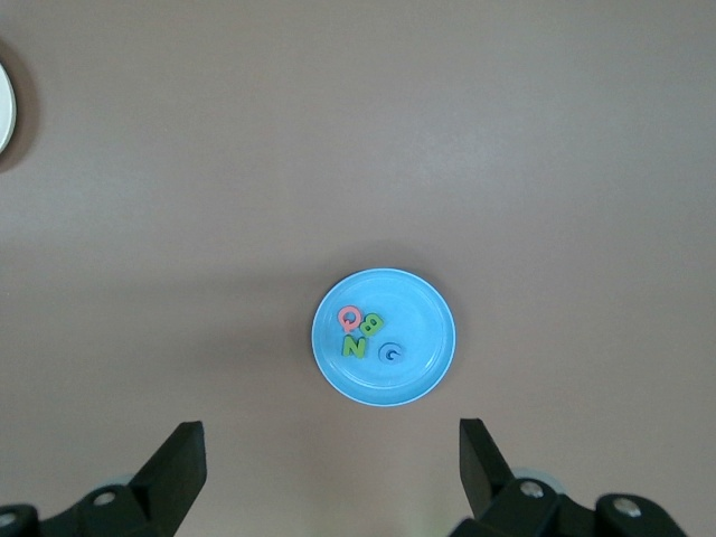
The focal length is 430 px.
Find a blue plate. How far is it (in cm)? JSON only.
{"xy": [384, 324], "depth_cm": 61.3}
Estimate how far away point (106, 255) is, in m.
0.628
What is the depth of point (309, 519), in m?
0.674
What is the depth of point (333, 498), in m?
0.666
